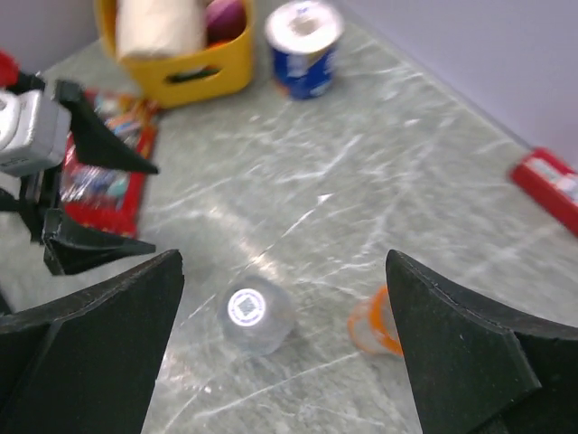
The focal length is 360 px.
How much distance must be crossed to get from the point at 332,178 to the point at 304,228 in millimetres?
90

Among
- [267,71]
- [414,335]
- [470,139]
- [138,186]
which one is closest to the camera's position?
[414,335]

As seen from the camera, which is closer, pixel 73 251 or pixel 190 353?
pixel 73 251

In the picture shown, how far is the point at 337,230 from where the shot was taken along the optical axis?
1.660 ft

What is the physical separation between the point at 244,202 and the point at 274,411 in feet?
0.912

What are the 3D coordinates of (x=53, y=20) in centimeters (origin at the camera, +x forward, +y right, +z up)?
(60.1, -41.4, 33.2)

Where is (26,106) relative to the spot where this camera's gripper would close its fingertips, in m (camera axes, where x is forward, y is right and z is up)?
(0.056, -0.152, 0.082)

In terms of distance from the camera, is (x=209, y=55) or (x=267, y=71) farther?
(x=267, y=71)

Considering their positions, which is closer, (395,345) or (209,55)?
(395,345)

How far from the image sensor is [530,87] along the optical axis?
49.6 centimetres

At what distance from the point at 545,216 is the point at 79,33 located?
83.8cm

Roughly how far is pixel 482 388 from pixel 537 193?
1.768 ft

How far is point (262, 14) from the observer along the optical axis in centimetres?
65.6

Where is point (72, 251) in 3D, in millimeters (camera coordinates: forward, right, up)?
(287, -182, -30)

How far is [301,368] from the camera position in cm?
44.2

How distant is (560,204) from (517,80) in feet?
0.613

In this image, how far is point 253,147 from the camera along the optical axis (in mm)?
555

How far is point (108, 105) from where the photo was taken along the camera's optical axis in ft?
1.730

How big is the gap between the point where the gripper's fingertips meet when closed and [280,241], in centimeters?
35.2

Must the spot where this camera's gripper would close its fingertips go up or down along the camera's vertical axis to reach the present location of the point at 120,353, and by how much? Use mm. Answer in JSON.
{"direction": "down", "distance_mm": 20}

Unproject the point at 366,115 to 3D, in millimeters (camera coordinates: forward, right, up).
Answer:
(576, 115, 162)

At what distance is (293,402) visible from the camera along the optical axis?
0.428m

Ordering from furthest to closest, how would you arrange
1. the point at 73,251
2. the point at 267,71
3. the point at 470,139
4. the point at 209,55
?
1. the point at 267,71
2. the point at 470,139
3. the point at 209,55
4. the point at 73,251

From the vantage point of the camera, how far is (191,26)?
479 mm

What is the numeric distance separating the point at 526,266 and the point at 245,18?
0.538m

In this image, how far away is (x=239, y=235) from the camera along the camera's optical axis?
50.4 cm

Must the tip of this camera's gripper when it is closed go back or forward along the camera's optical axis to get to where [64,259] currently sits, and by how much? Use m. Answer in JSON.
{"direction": "forward", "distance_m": 0.138}
